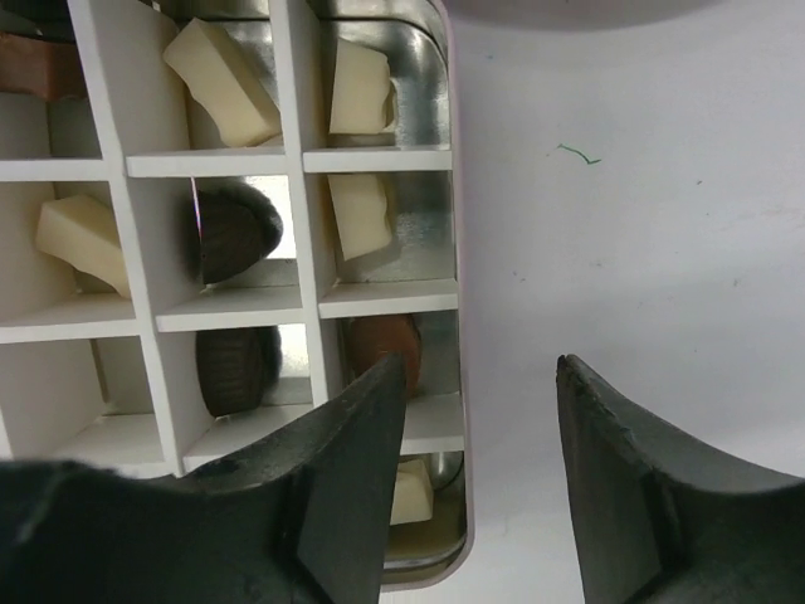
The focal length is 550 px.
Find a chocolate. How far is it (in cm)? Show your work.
Position in the image: (23, 63)
Edges: (22, 92), (31, 36)
Size in pixels = √((31 − 22)² + (92 − 36)²) = 57 px
True size ≈ 1.5 cm
Depth = focal length × true size / size in pixels = 550 × 1.5 / 57 = 14.5 cm
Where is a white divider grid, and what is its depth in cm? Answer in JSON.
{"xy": [82, 357], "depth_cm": 17.8}
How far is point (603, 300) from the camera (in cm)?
21.5
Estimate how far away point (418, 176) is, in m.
0.189
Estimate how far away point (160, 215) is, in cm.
15.2
